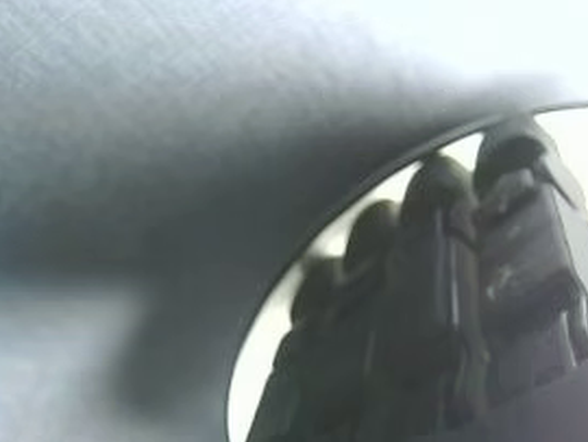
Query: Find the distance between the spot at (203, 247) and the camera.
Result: Roughly 197 mm.
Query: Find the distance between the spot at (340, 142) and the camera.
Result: Roughly 185 mm.
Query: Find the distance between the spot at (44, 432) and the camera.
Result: Roughly 252 mm.
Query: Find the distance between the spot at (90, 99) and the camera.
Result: Roughly 142 mm.
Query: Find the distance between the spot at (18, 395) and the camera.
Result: Roughly 223 mm.
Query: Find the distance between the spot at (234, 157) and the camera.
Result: Roughly 174 mm.
